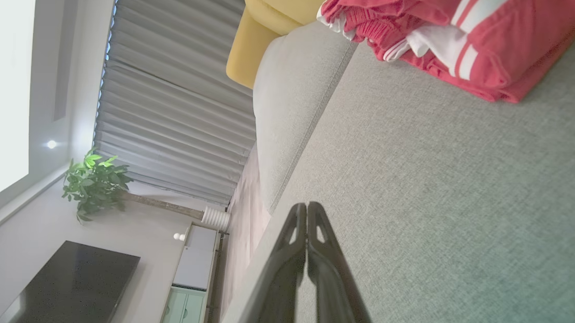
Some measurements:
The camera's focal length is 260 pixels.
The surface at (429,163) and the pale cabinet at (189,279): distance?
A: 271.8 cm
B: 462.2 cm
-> A: 271.8 cm
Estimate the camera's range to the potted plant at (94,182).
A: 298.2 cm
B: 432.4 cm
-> A: 298.2 cm
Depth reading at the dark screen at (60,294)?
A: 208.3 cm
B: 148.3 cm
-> A: 208.3 cm
